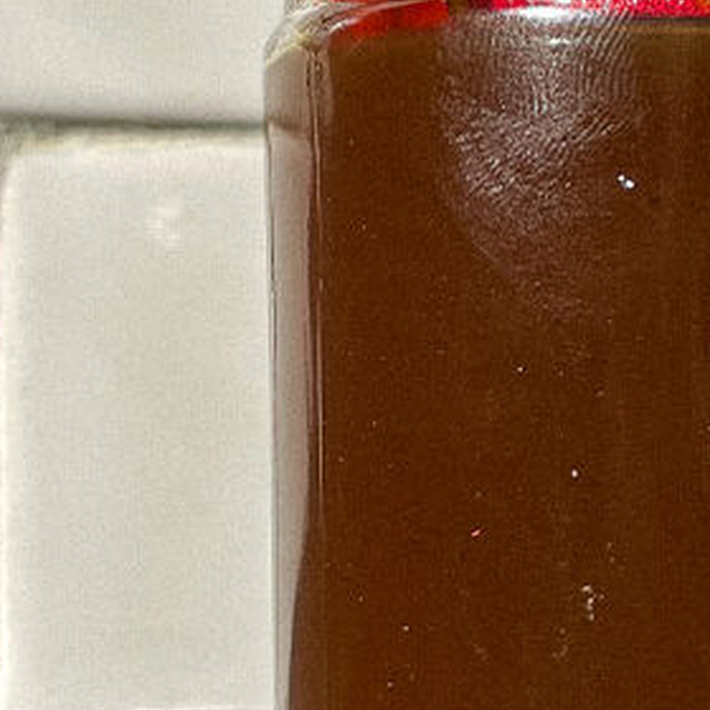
Prompt: Which of the two, the jar at (708,442) or the white subway tile at (130,424), is further from the camera?
Response: the white subway tile

Prompt: Which of the two, the surface at (637,161) or the surface at (3,665), is further from the camera?
Response: the surface at (3,665)

Prompt: i need the depth for the surface at (374,587)
(in inches)
Response: 11.3 in.

Prompt: What depth would a depth sensor at the camera report for the surface at (521,419)? (in inches)
Response: It's roughly 10.8 in from the lens.

